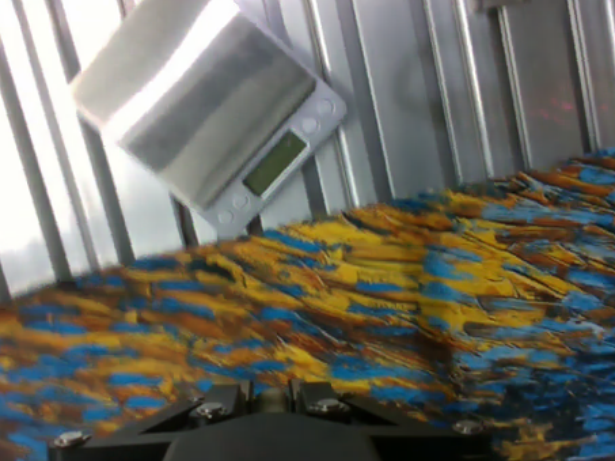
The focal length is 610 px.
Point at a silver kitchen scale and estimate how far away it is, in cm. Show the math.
Location: (197, 93)
Endpoints: (121, 27), (293, 174)
Size in pixels = sqrt((293 - 121)^2 + (174 - 27)^2) = 226 px
Physical size ≈ 12.1 cm
Distance = focal length * physical size / size in pixels = 610 * 12.1 / 226 = 32.7 cm
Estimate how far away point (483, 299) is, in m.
0.367
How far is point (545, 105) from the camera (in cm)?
34.8
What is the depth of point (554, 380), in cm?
37.3
